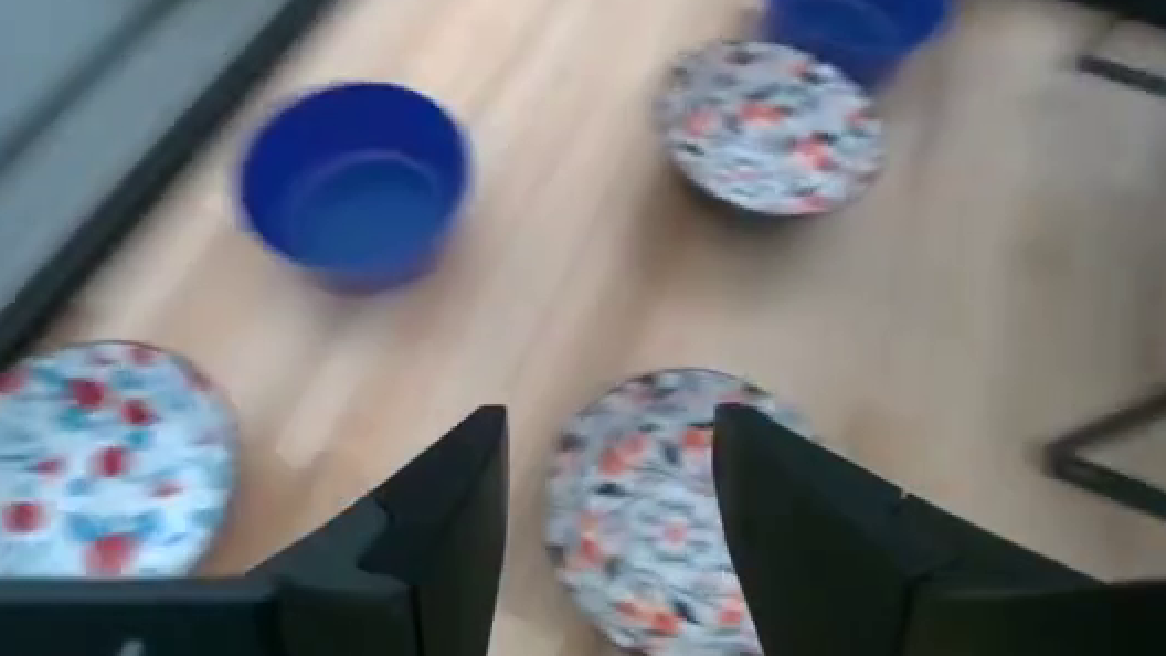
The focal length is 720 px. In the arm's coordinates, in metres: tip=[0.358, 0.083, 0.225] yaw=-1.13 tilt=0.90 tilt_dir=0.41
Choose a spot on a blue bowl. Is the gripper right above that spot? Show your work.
Blue bowl: at (356, 168)
Spot straight below the gripper: (558, 645)
Offset right in the picture ≈ -0.114 m
Offset up in the picture ≈ 0.250 m
Picture right, in the arm's axes = (cos(yaw), sin(yaw)) = (cos(-1.13), sin(-1.13)) = (0.427, -0.904)
Picture up, in the arm's axes = (-sin(yaw), cos(yaw)) = (0.904, 0.427)
Move = offset right × picture right + offset up × picture up = -0.114 × (0.427, -0.904) + 0.250 × (0.904, 0.427) = (0.177, 0.210) m
Goal = tip + move = (0.358, 0.083) + (0.177, 0.210) = (0.535, 0.293) m
Length of the move = √(0.177² + 0.210²) = 0.275 m
Lined up (within 0.02 m)? 0.275 ≥ 0.02, so no
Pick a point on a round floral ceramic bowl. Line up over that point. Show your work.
Round floral ceramic bowl: at (71, 475)
Spot straight below the gripper: (558, 645)
Offset right in the picture ≈ -0.216 m
Offset up in the picture ≈ 0.065 m
Picture right, in the arm's axes = (cos(yaw), sin(yaw)) = (cos(-1.13), sin(-1.13)) = (0.427, -0.904)
Picture up, in the arm's axes = (-sin(yaw), cos(yaw)) = (0.904, 0.427)
Move = offset right × picture right + offset up × picture up = -0.216 × (0.427, -0.904) + 0.065 × (0.904, 0.427) = (-0.033, 0.223) m
Goal = tip + move = (0.358, 0.083) + (-0.033, 0.223) = (0.325, 0.306) m
Length of the move = √((-0.033)² + 0.223²) = 0.225 m
Already lined up (within 0.02 m)? 0.225 ≥ 0.02, so no
